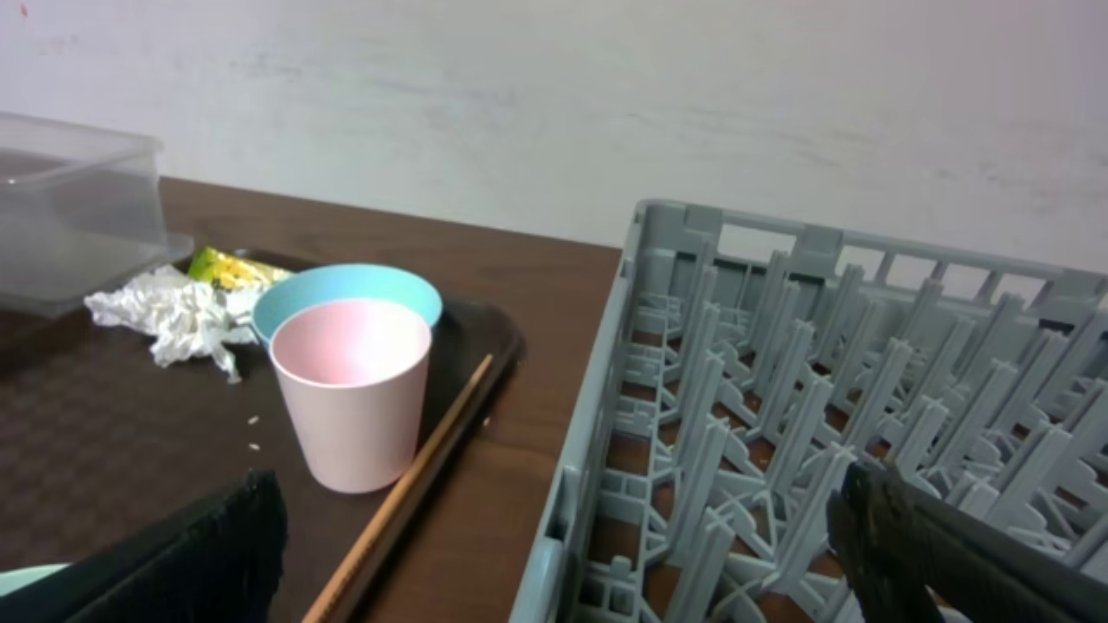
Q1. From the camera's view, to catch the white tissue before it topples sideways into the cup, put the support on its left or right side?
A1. Right

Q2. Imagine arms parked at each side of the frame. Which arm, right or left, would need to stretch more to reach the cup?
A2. Right

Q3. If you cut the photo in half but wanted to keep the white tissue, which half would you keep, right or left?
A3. Left

